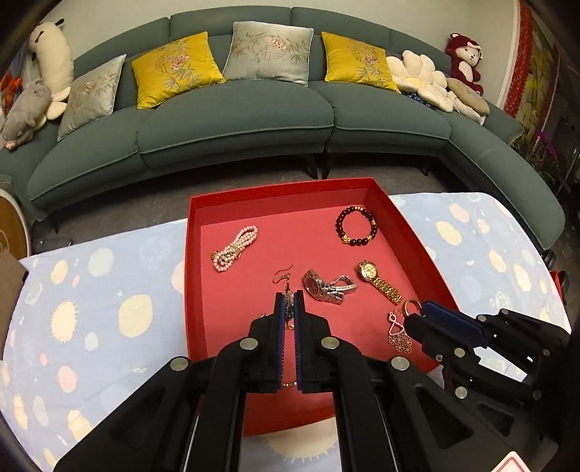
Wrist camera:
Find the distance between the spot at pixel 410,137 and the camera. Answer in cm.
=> About 80.1 cm.
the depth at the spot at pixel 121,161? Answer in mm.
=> The spot at pixel 121,161 sits about 579 mm away.
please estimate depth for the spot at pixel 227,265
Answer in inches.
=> Its depth is about 9.4 in.
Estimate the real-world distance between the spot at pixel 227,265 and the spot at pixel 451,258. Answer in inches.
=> Best guess: 12.0 in.
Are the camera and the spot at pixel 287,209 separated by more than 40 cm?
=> No
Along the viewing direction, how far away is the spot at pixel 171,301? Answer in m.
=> Somewhere near 0.210 m.
